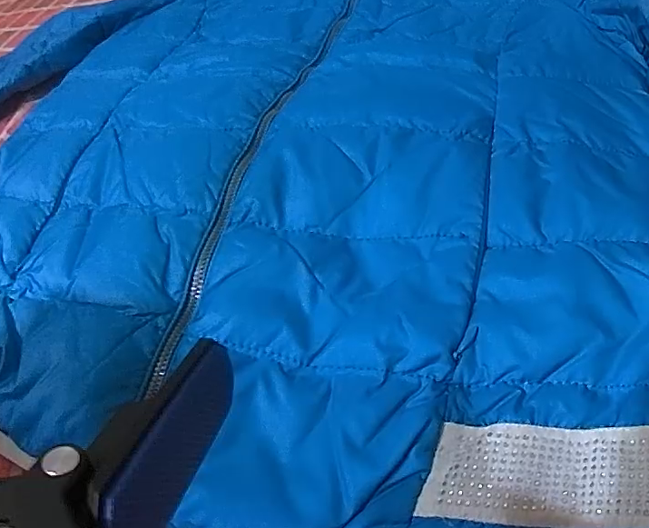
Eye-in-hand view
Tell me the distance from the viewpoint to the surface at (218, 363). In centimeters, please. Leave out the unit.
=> 11.5
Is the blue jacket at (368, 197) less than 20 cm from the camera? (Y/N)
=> N
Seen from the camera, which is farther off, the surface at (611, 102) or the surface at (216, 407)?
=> surface at (611, 102)
